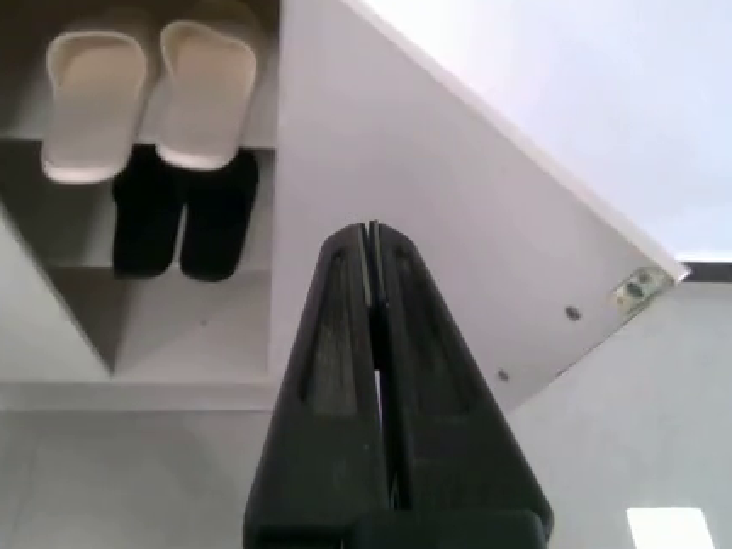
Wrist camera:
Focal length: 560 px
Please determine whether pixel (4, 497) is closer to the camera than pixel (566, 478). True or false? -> true
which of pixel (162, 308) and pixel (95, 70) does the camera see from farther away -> pixel (162, 308)
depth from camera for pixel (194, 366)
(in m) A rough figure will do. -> 0.99 m
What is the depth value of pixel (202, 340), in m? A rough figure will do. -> 1.00 m
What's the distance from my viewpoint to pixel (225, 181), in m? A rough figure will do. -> 0.78 m
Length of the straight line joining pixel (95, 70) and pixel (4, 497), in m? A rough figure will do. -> 0.81 m
